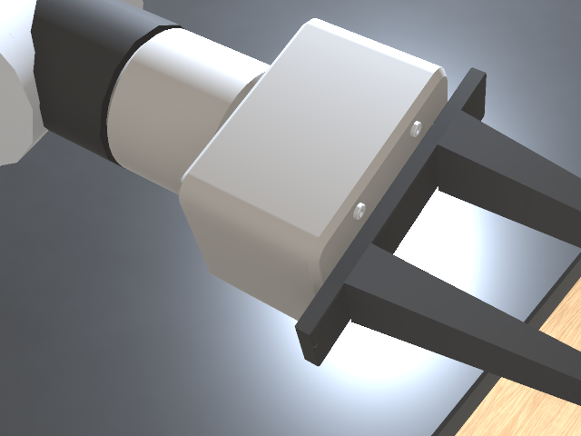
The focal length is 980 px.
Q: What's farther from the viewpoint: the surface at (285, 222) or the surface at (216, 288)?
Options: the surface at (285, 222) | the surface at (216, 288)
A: the surface at (216, 288)
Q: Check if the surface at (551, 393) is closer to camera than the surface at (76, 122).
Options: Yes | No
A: Yes
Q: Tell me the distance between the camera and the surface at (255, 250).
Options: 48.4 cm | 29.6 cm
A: 29.6 cm
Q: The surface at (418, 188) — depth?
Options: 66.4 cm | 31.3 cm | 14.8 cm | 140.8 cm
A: 31.3 cm
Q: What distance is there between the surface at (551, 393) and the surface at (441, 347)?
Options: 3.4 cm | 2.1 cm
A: 3.4 cm
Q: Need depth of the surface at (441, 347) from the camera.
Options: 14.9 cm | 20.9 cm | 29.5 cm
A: 29.5 cm
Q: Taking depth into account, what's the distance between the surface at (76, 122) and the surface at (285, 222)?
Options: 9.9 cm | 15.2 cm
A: 9.9 cm
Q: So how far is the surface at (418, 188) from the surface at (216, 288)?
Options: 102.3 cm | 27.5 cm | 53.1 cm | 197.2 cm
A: 27.5 cm
